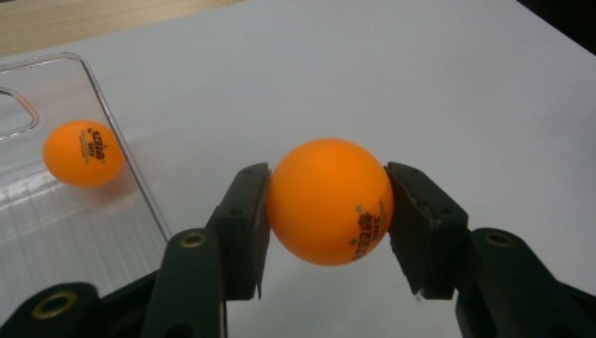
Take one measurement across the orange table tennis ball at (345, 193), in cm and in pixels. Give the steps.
Physical span ≈ 3.3 cm
Opposite edges: (273, 230), (385, 174)
Apparent span = √((385 - 273)² + (230 - 174)²) = 125 px
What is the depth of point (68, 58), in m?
0.244
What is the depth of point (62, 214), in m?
0.188
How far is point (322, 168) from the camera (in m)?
0.072
